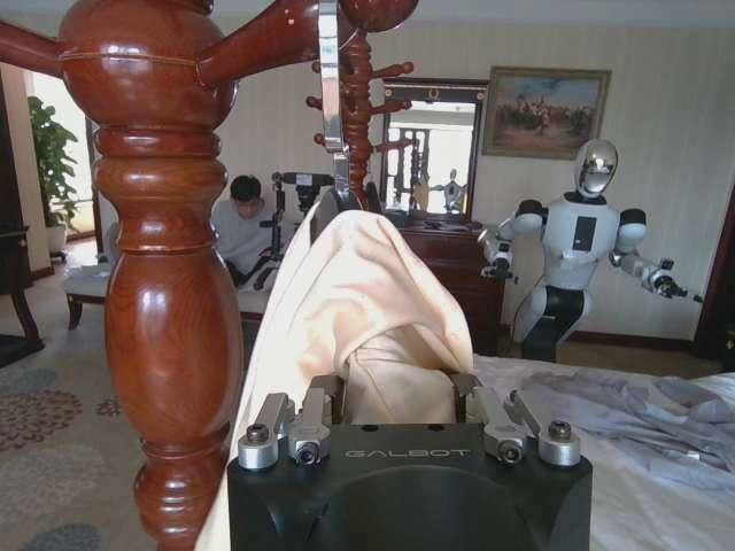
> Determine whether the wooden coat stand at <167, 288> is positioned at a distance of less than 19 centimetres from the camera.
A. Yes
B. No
B
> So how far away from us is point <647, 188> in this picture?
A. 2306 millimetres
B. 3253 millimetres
B
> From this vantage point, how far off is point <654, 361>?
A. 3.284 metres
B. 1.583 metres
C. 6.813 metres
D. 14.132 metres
A
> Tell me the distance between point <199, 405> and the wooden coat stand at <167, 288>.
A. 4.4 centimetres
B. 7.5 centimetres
B
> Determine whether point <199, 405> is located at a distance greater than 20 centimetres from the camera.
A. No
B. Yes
B
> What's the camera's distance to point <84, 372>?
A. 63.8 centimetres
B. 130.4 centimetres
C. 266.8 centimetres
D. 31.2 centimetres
C
